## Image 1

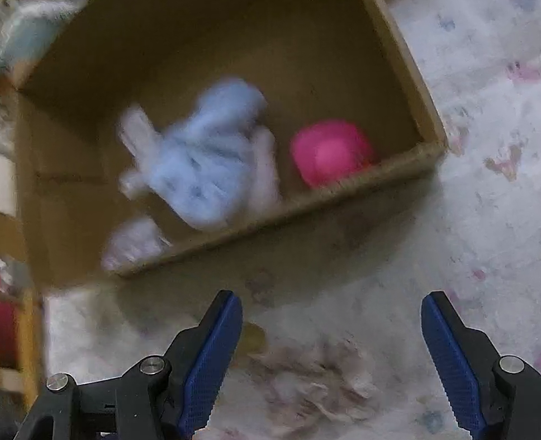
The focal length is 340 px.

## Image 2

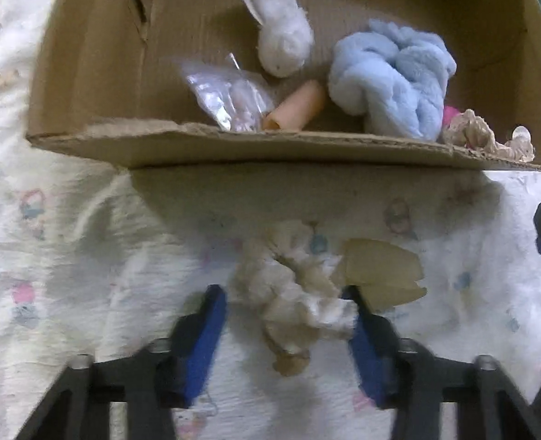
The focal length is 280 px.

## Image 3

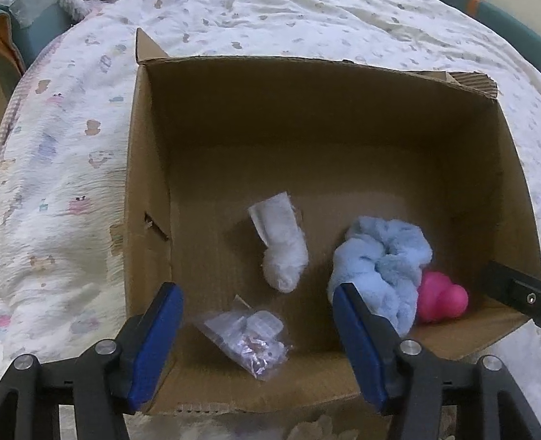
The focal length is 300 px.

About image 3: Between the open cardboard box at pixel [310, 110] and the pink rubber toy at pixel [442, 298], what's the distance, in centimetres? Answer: Somewhere around 18.6 cm.
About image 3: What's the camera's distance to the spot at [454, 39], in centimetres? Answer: Somewhere near 68.5 cm.
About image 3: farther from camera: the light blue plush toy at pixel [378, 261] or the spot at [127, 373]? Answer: The light blue plush toy at pixel [378, 261] is more distant.
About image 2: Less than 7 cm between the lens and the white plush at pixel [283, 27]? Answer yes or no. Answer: No.
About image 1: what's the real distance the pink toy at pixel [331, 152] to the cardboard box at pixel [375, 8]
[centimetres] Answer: Best guess: 7.9 cm.
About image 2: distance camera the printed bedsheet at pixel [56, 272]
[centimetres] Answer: The printed bedsheet at pixel [56, 272] sits about 10.9 cm away.
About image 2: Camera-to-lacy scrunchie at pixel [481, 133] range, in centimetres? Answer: Looks like 10.9 cm.
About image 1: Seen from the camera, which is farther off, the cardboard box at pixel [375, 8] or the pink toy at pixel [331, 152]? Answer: the pink toy
